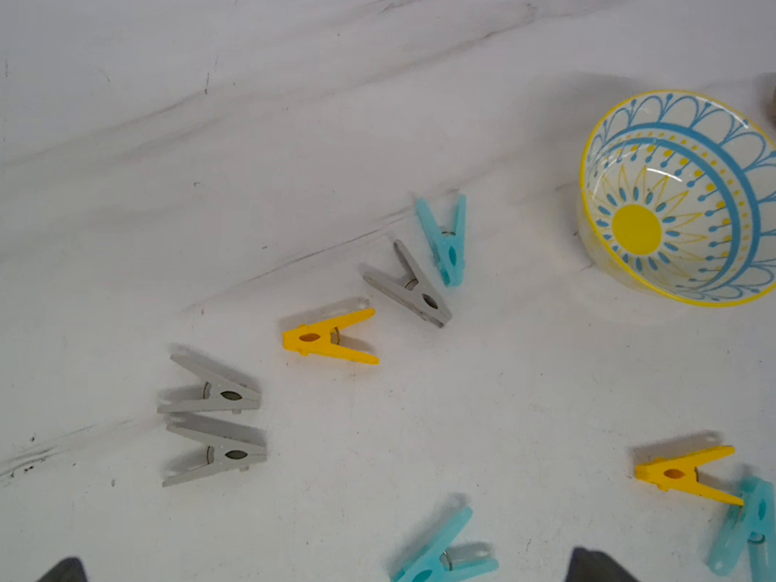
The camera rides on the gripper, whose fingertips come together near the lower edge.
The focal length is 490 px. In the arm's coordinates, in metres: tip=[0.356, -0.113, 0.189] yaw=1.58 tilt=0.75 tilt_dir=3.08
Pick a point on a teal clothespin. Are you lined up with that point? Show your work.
Teal clothespin: at (447, 241)
Going straight down, the gripper lands at: (293, 492)
Offset right in the image ≈ 0.092 m
Offset up in the image ≈ 0.136 m
Image right, in the arm's axes = (cos(yaw), sin(yaw)) = (cos(1.58), sin(1.58)) = (-0.009, 1.000)
Image up, in the arm's axes = (-sin(yaw), cos(yaw)) = (-1.000, -0.009)
Move = offset right * image right + offset up * image up = 0.092 * (-0.009, 1.000) + 0.136 * (-1.000, -0.009) = (-0.137, 0.091) m
Target = tip + move = (0.356, -0.113) + (-0.137, 0.091) = (0.219, -0.022) m
Length of the move = sqrt((-0.137)^2 + 0.091^2) = 0.164 m
Lined up (within 0.02 m)? 0.164 >= 0.02, so no
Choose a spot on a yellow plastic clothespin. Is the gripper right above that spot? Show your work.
Yellow plastic clothespin: at (312, 337)
Going straight down, the gripper lands at: (293, 492)
Offset right in the image ≈ 0.010 m
Offset up in the image ≈ 0.079 m
Image right, in the arm's axes = (cos(yaw), sin(yaw)) = (cos(1.58), sin(1.58)) = (-0.009, 1.000)
Image up, in the arm's axes = (-sin(yaw), cos(yaw)) = (-1.000, -0.009)
Move = offset right * image right + offset up * image up = 0.010 * (-0.009, 1.000) + 0.079 * (-1.000, -0.009) = (-0.079, 0.009) m
Target = tip + move = (0.356, -0.113) + (-0.079, 0.009) = (0.277, -0.104) m
Length of the move = sqrt((-0.079)^2 + 0.009^2) = 0.080 m
Lined up (within 0.02 m)? 0.080 >= 0.02, so no
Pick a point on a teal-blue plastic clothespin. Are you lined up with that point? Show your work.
Teal-blue plastic clothespin: at (750, 526)
Going straight down, the gripper lands at: (293, 492)
Offset right in the image ≈ 0.247 m
Offset up in the image ≈ -0.016 m
Image right, in the arm's axes = (cos(yaw), sin(yaw)) = (cos(1.58), sin(1.58)) = (-0.009, 1.000)
Image up, in the arm's axes = (-sin(yaw), cos(yaw)) = (-1.000, -0.009)
Move = offset right * image right + offset up * image up = 0.247 * (-0.009, 1.000) + (-0.016) * (-1.000, -0.009) = (0.014, 0.247) m
Target = tip + move = (0.356, -0.113) + (0.014, 0.247) = (0.370, 0.134) m
Length of the move = sqrt(0.014^2 + 0.247^2) = 0.247 m
Lined up (within 0.02 m)? 0.247 >= 0.02, so no
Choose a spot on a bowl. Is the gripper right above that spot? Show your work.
Bowl: at (692, 223)
Going straight down, the gripper lands at: (293, 492)
Offset right in the image ≈ 0.246 m
Offset up in the image ≈ 0.149 m
Image right, in the arm's axes = (cos(yaw), sin(yaw)) = (cos(1.58), sin(1.58)) = (-0.009, 1.000)
Image up, in the arm's axes = (-sin(yaw), cos(yaw)) = (-1.000, -0.009)
Move = offset right * image right + offset up * image up = 0.246 * (-0.009, 1.000) + 0.149 * (-1.000, -0.009) = (-0.151, 0.245) m
Target = tip + move = (0.356, -0.113) + (-0.151, 0.245) = (0.205, 0.132) m
Length of the move = sqrt((-0.151)^2 + 0.245^2) = 0.288 m
Lined up (within 0.02 m)? 0.288 >= 0.02, so no
